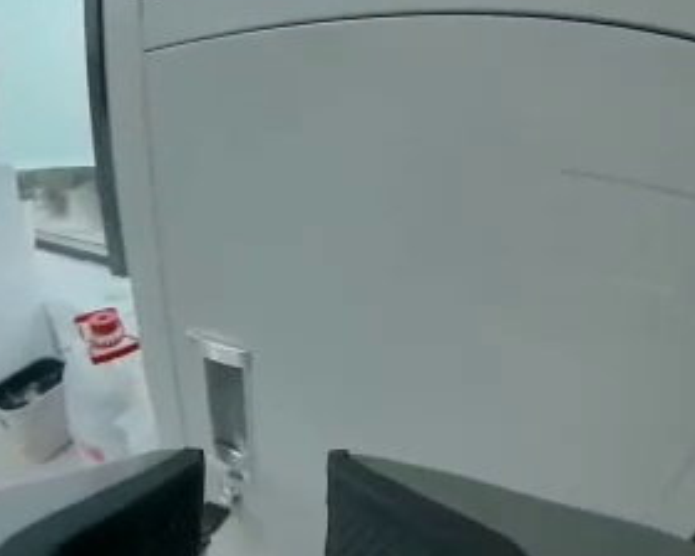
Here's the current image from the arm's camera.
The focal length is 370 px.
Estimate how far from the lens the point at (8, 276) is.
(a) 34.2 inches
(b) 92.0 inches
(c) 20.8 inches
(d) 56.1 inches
(a)
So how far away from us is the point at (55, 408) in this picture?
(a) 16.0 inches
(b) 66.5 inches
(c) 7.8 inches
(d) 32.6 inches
(d)
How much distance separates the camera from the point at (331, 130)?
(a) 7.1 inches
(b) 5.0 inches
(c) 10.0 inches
(b)
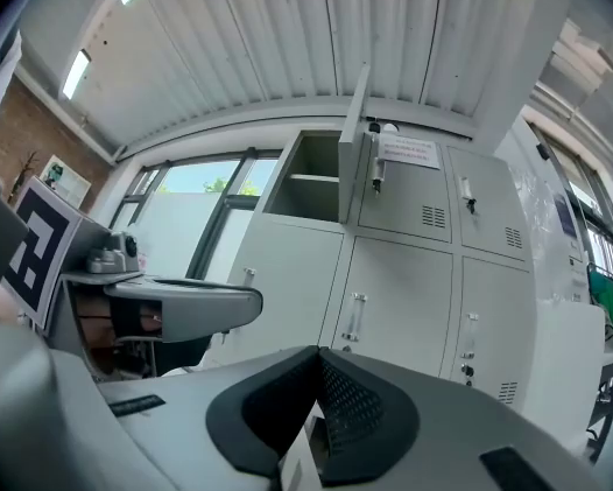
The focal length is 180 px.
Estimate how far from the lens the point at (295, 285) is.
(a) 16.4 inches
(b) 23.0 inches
(a)
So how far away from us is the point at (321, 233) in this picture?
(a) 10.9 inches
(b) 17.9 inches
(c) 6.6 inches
(b)
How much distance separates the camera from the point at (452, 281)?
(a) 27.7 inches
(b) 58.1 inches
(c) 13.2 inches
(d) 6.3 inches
(c)
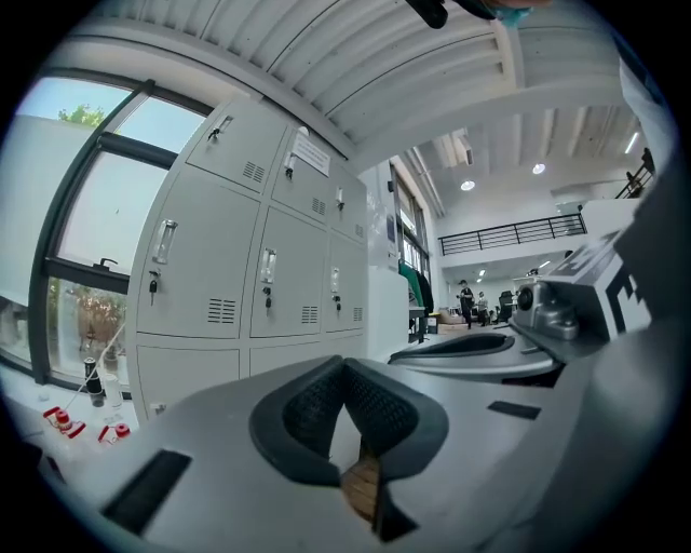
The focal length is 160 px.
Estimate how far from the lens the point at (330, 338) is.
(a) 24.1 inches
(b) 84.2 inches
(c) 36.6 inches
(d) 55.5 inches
(a)
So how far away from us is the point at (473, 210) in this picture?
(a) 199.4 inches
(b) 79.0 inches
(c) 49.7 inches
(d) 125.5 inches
(a)
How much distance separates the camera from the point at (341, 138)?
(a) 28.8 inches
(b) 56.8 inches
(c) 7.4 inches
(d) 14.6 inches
(b)
